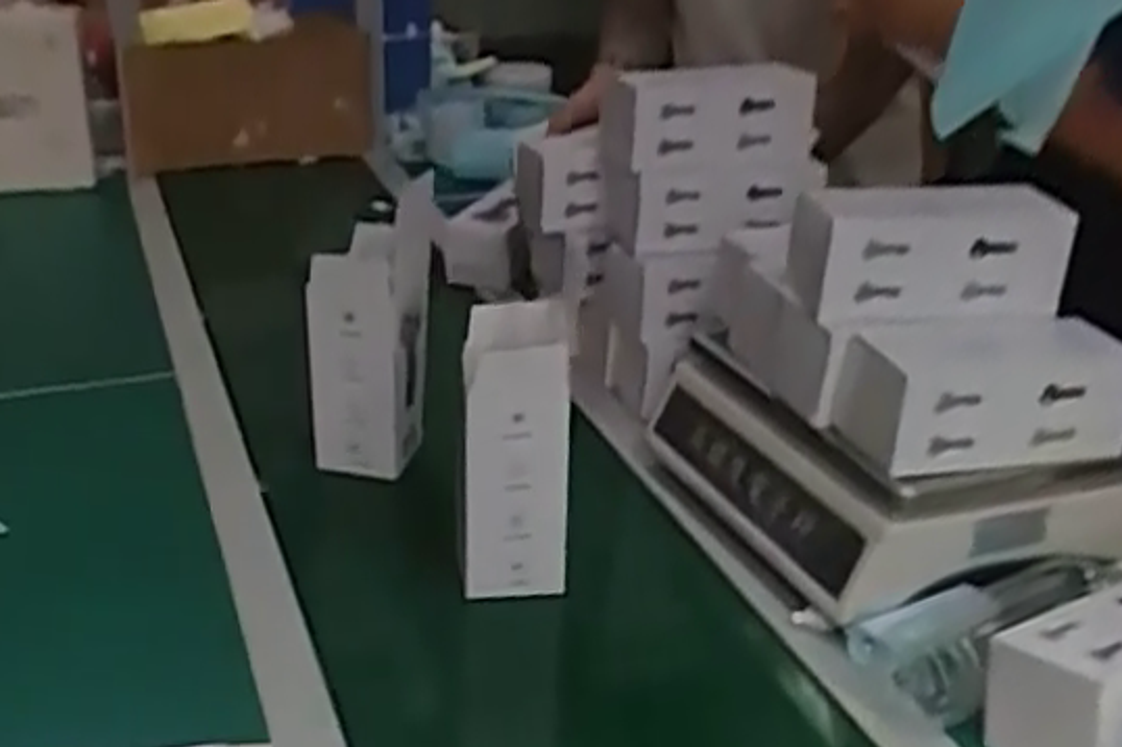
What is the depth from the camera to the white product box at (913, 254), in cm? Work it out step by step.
Opposite edges: (787, 256), (1072, 245)
True size across the line of sight ≈ 19.7 cm
Apparent size = √((1072 - 787)² + (256 - 245)²) = 285 px
Focal length ≈ 1300 px
Distance = focal length · true size / apparent size = 1300 · 19.7 / 285 = 89.9 cm
